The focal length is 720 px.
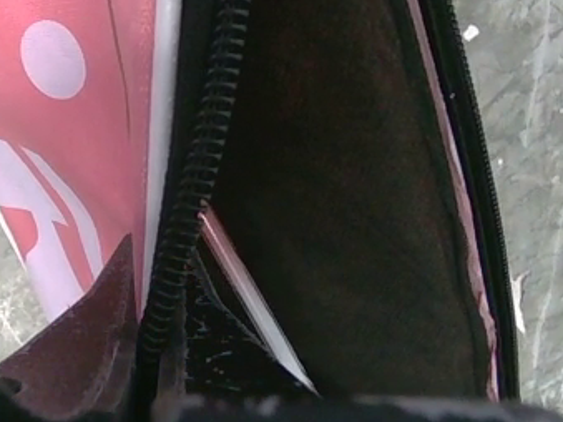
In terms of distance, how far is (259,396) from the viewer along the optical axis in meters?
0.075

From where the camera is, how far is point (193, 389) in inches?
2.99

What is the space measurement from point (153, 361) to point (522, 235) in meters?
0.296

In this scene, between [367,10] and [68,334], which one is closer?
[68,334]

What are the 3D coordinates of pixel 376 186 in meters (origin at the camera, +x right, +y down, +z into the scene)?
(0.020, -0.006, 0.162)

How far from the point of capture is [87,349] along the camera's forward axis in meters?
0.087

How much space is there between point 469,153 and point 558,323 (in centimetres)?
25.1

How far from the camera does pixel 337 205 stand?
168mm

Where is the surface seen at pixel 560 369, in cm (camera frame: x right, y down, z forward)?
(13.9, 7.9, 38.5)

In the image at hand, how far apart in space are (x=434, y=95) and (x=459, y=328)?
0.217ft

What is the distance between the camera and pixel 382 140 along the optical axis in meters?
0.154

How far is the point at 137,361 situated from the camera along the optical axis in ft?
0.278

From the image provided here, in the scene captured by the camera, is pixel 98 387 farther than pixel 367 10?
No

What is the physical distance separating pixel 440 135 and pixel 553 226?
0.750ft

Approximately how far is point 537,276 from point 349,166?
0.233 m

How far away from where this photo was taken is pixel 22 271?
284mm

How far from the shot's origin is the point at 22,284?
0.938 ft

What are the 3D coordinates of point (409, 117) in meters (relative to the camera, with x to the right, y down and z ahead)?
(0.025, -0.019, 0.148)

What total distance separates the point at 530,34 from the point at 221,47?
0.264m

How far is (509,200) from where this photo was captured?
1.131ft
